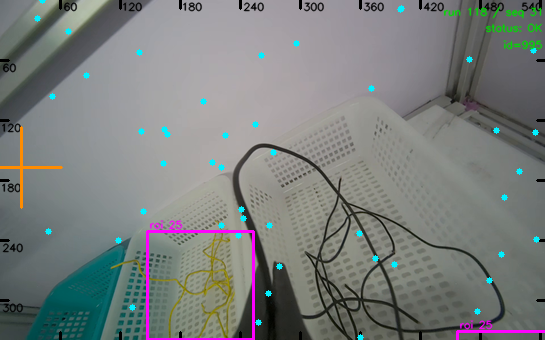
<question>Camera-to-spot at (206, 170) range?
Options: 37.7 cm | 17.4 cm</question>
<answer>37.7 cm</answer>
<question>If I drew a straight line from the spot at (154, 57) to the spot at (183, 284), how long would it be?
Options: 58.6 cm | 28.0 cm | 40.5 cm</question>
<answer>40.5 cm</answer>
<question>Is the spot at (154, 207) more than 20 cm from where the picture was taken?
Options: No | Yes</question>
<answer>Yes</answer>
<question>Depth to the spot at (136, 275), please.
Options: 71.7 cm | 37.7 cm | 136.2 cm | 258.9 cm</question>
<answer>37.7 cm</answer>
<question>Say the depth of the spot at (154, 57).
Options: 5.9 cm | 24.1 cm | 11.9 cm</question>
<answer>24.1 cm</answer>
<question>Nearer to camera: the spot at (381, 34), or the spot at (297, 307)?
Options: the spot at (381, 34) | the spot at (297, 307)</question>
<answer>the spot at (297, 307)</answer>
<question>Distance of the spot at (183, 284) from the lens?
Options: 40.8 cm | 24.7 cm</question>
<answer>40.8 cm</answer>
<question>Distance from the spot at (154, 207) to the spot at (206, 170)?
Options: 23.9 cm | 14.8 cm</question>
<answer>14.8 cm</answer>
